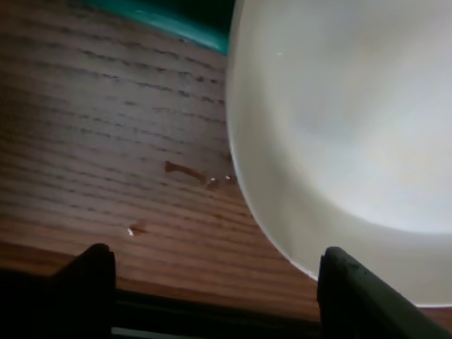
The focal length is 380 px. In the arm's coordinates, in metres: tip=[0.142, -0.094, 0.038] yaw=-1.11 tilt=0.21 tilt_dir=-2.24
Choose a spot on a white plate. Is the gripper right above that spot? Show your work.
White plate: pixel (408, 90)
Spot straight below the gripper: (203, 138)
Gap right in the image ≈ 0.069 m
Gap up in the image ≈ 0.020 m
Image right, in the arm's axes = (cos(yaw), sin(yaw)) = (cos(-1.11), sin(-1.11)) = (0.445, -0.896)
Image up, in the arm's axes = (-sin(yaw), cos(yaw)) = (0.896, 0.445)
Move = gap right · image right + gap up · image up = 0.069 · (0.445, -0.896) + 0.020 · (0.896, 0.445) = (0.049, -0.053) m
New position = tip + move = (0.142, -0.094) + (0.049, -0.053) = (0.191, -0.147) m
Distance to move = √(0.049² + (-0.053)²) = 0.072 m
Lined up (within 0.02 m)? 0.072 ≥ 0.02, so no
